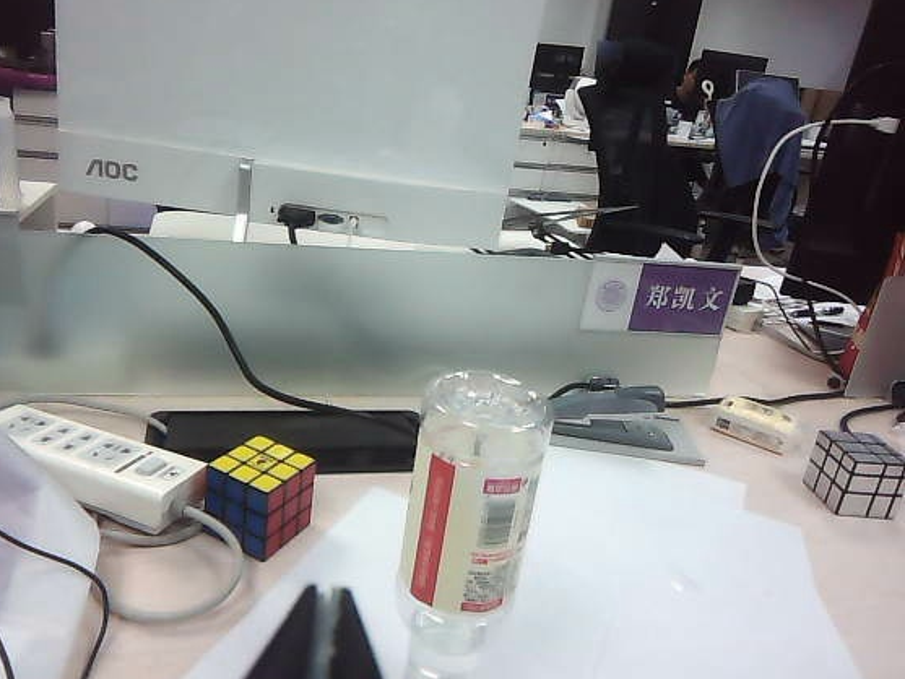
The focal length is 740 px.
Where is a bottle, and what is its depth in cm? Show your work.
Position in the image: (484, 436)
Edge pixels: (407, 525), (524, 543)
Size in the image = sqrt((524 - 407)**2 + (543 - 525)**2) = 118 px
Actual size ~ 5.9 cm
Depth = focal length * actual size / size in the image = 740 * 5.9 / 118 = 37.0 cm
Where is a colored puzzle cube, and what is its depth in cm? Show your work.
Position in the image: (260, 481)
Edge pixels: (231, 450), (298, 531)
Size in the image = sqrt((298 - 231)**2 + (531 - 450)**2) = 105 px
Actual size ~ 7.9 cm
Depth = focal length * actual size / size in the image = 740 * 7.9 / 105 = 55.7 cm
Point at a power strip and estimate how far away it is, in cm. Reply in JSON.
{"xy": [134, 481], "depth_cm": 52.7}
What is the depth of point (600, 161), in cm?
227.5
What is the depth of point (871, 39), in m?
0.977
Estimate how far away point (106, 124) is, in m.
0.857
